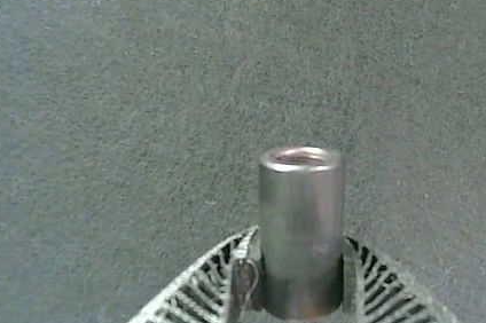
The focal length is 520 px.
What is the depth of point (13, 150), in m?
0.18
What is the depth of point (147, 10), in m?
0.22
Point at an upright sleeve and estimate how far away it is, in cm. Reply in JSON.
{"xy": [300, 201], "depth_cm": 11.5}
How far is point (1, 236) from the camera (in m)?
0.17
